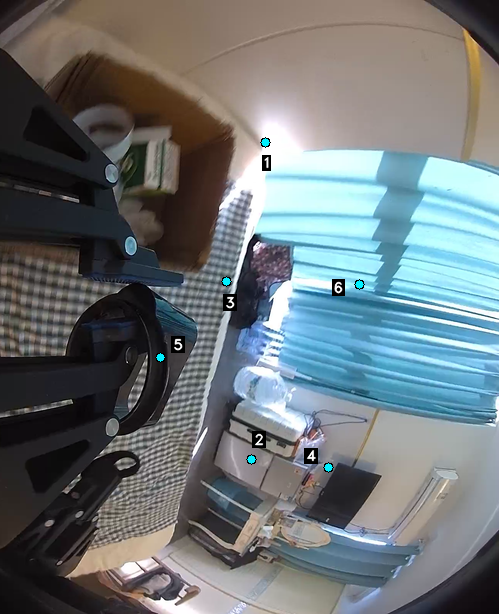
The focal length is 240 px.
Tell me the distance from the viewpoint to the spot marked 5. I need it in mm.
89
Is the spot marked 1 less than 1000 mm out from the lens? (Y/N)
Y
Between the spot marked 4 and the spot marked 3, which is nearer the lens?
spot marked 3
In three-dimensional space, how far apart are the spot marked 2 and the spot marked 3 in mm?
1673
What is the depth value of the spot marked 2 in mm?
1555
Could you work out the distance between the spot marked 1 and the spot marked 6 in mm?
1512
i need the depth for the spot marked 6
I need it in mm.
1690
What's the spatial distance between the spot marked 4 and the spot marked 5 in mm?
2167
